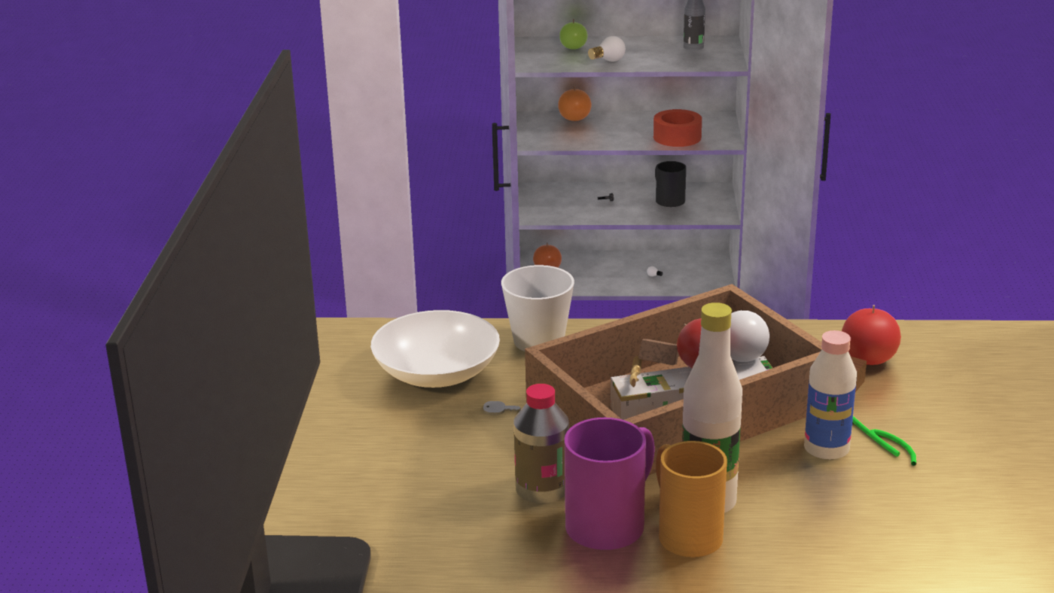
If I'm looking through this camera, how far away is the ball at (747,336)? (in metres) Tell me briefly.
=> Depth: 1.79 m.
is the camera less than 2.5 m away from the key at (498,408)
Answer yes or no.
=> Yes
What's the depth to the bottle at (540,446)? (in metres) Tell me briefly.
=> Maybe 1.62 m.
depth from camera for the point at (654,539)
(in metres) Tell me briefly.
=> Around 1.60 m.
